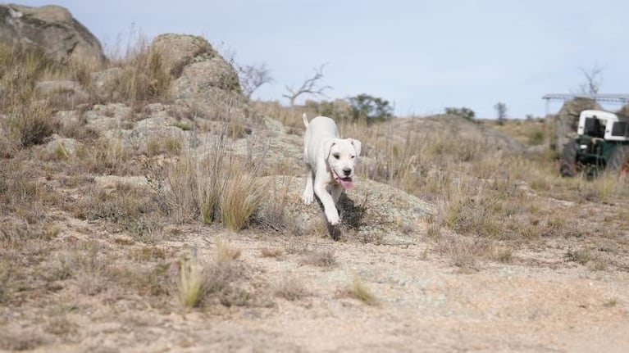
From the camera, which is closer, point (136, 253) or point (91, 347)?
point (91, 347)

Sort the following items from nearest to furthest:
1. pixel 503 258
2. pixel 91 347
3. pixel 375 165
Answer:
1. pixel 91 347
2. pixel 503 258
3. pixel 375 165

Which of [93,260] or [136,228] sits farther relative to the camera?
[136,228]

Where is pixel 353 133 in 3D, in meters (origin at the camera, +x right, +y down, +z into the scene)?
(0.89, -1.00, 14.62)

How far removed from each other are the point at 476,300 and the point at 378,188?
412 centimetres

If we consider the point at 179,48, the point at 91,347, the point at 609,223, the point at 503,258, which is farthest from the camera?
the point at 179,48

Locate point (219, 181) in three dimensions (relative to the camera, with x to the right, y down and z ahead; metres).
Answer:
(-1.13, 0.06, 7.54)

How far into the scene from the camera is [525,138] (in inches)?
1275

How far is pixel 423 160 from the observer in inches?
532

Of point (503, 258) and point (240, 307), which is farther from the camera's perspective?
point (503, 258)

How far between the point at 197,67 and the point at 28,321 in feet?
36.6

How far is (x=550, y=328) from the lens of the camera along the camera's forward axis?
198 inches

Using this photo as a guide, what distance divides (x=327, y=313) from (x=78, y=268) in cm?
210

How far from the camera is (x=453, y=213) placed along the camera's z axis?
343 inches

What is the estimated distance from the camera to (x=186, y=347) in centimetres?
413

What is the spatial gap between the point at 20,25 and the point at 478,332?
16241 millimetres

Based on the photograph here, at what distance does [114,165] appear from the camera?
10.0 m

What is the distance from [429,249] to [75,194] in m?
4.70

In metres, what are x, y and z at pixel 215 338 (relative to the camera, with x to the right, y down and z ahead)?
(-0.67, 1.10, 4.28)

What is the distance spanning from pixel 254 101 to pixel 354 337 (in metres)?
12.9

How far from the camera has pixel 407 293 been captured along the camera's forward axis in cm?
547

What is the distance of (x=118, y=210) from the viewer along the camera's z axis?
7.35m

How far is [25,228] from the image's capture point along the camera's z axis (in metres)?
6.42
